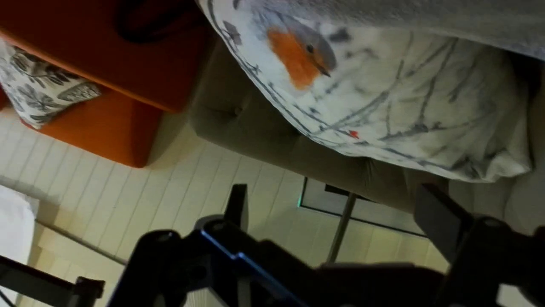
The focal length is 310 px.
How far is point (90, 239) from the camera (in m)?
1.228
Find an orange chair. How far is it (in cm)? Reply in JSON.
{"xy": [119, 127], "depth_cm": 110.6}
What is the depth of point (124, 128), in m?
1.105
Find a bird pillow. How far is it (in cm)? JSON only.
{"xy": [383, 93], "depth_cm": 36.0}
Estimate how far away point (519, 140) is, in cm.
38.3
